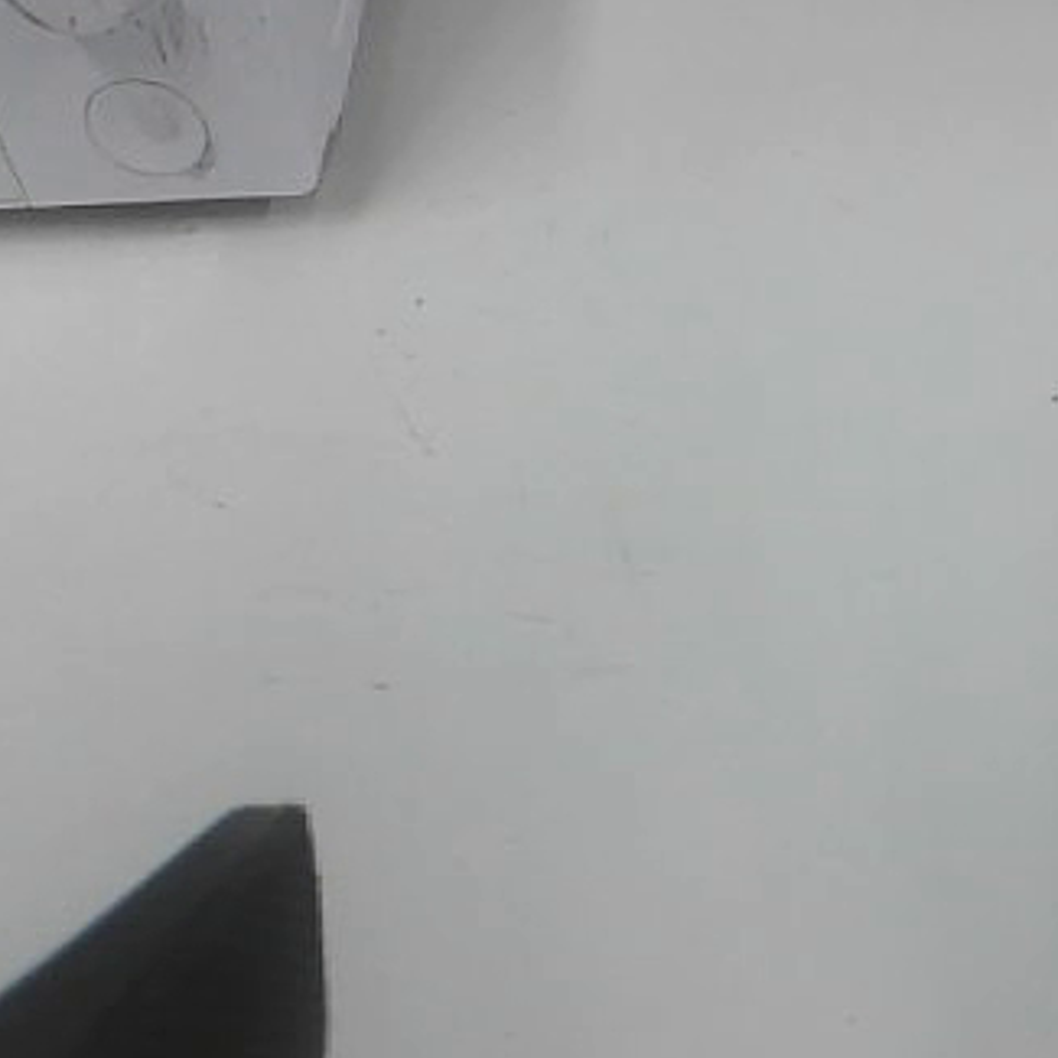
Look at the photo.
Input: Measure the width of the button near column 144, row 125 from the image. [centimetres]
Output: 3.6 centimetres
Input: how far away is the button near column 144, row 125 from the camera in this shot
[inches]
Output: 19.7 inches
